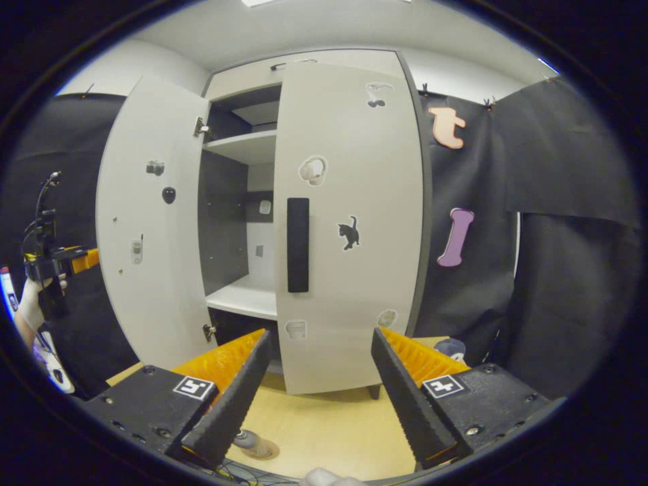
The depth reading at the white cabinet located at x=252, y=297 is 54.6 cm.
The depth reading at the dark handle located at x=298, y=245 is 31.2 cm.
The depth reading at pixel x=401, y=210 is 34.6 cm.
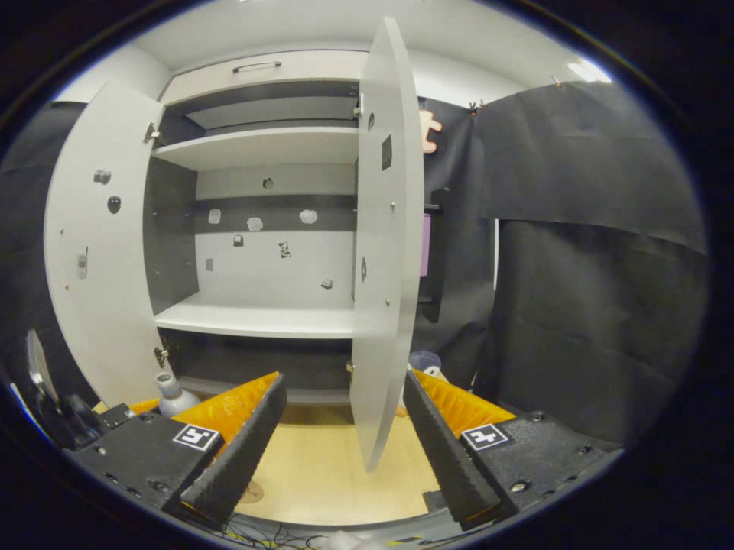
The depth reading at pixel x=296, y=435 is 49.3 cm.
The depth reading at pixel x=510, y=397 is 83.5 cm.
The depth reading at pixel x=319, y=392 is 56.2 cm.
